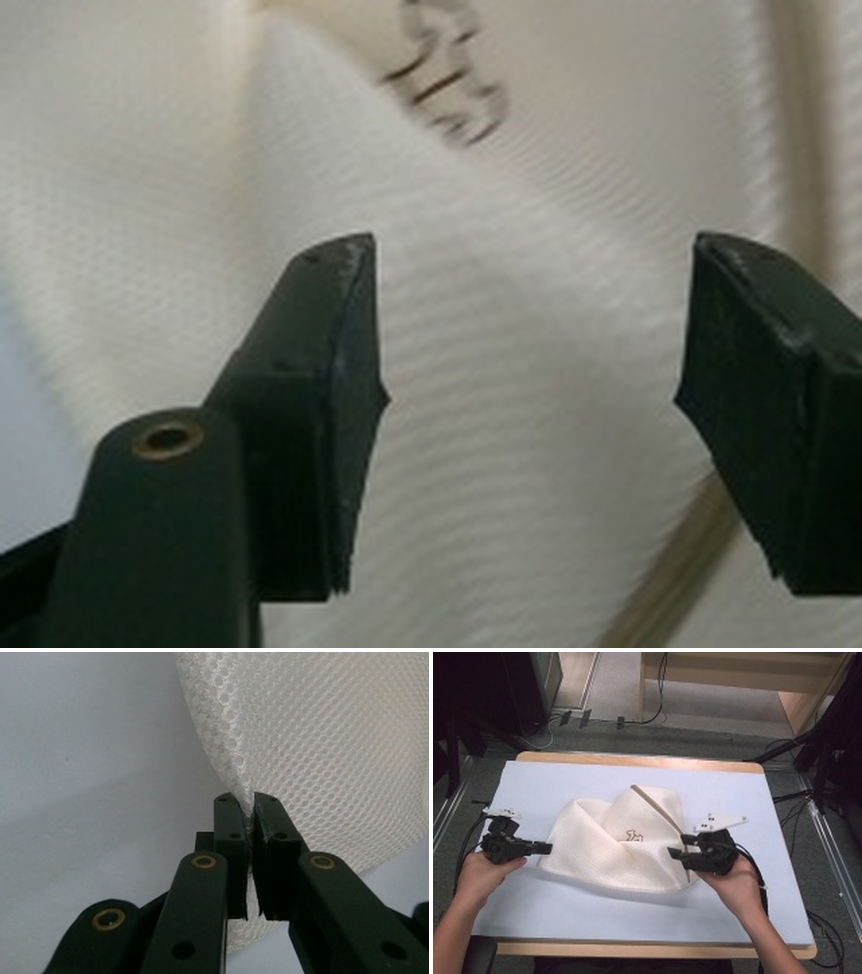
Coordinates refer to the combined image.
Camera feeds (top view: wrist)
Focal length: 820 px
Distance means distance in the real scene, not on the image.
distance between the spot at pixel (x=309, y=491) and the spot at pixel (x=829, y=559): 5.0 cm.
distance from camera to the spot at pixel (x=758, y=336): 8.3 cm.
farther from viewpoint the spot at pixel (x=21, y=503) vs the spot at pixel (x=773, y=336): The spot at pixel (x=21, y=503).
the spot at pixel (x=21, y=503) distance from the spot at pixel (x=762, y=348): 21.6 cm.
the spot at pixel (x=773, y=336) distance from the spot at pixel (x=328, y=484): 4.5 cm.
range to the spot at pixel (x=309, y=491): 7.7 cm.
